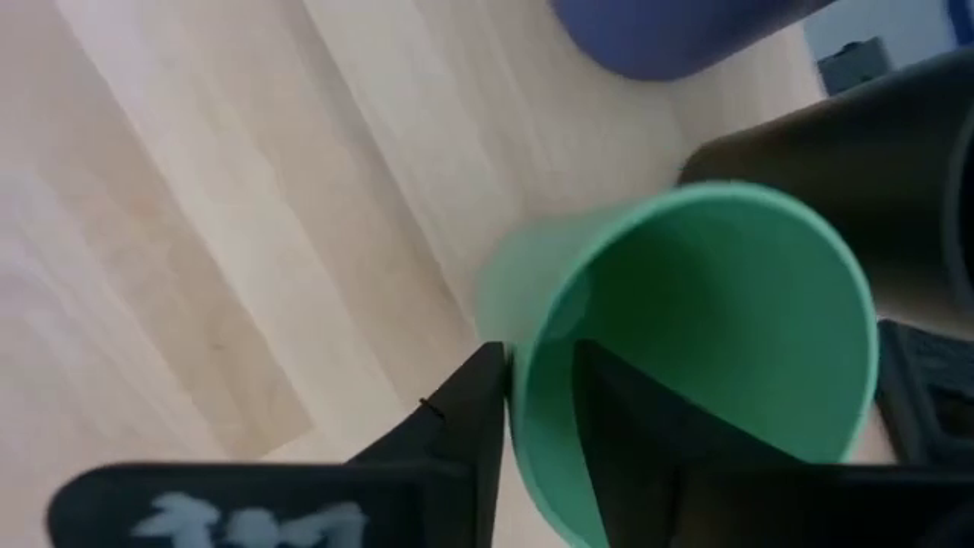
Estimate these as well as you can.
Where does the dark tumbler at (868,168) sit, left or right, with respect to the gripper? Answer in JSON.

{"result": "right"}

remaining end effector advance to the dark tumbler at (868,168) in millimeters? Answer in JSON.

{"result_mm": 22}

